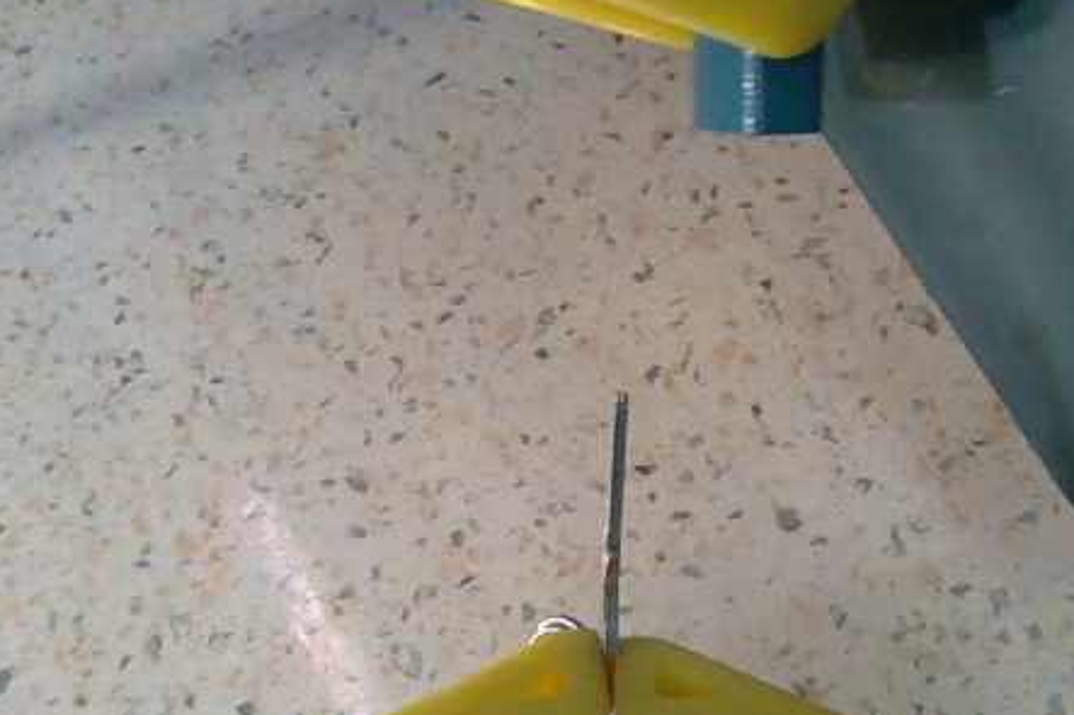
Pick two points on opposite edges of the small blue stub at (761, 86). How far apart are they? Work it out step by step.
Physical span ≈ 1.2 cm
Opposite edges: (694, 83), (820, 90)
Span in the image = √((820 - 694)² + (90 - 83)²) = 126 px
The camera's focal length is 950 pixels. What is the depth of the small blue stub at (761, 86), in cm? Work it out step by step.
Depth = focal length × physical span / span in the image = 950 × 1.2 / 126 = 9.0 cm
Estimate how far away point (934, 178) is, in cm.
10.3
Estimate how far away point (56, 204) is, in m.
0.20
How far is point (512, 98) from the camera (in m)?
0.18
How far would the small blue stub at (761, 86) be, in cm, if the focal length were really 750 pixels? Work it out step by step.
Depth = focal length × physical span / span in the image = 750 × 1.2 / 126 = 7.1 cm
